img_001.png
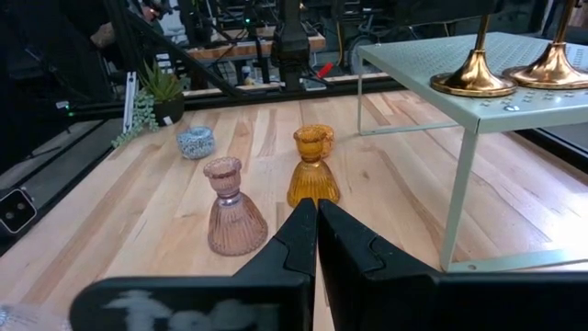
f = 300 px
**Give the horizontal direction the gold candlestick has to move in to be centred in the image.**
left

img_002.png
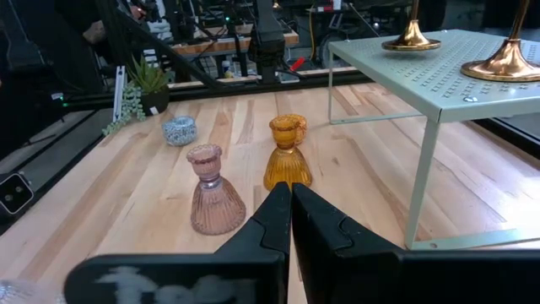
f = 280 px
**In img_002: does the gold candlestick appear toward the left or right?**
right

